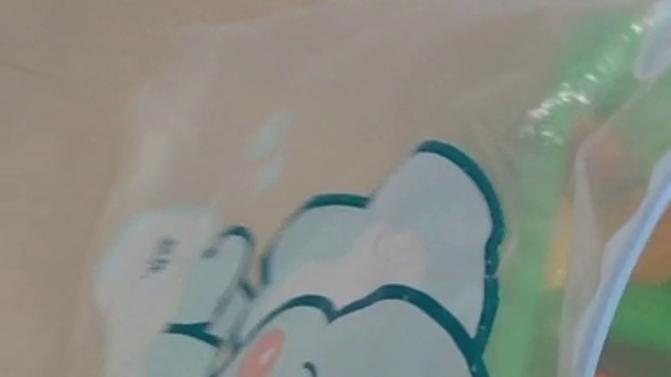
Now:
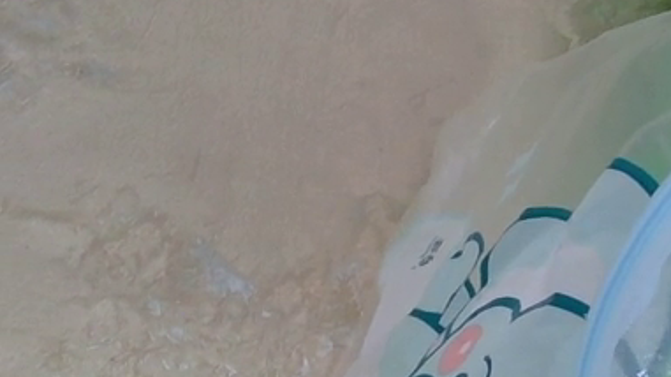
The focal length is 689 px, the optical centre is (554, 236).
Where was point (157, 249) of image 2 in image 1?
out of view
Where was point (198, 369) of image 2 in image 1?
out of view
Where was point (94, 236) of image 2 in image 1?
out of view
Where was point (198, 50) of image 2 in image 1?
out of view
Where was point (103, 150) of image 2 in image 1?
out of view
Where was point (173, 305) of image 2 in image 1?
out of view
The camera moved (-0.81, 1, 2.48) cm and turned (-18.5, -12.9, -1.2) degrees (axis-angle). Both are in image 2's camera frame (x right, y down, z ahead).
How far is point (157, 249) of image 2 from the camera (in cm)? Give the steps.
Same point in image 1: out of view, so can't triangulate
Estimated depth: about 29.9 cm
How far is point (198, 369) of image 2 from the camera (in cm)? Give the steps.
Same point in image 1: out of view, so can't triangulate
Estimated depth: about 30.7 cm
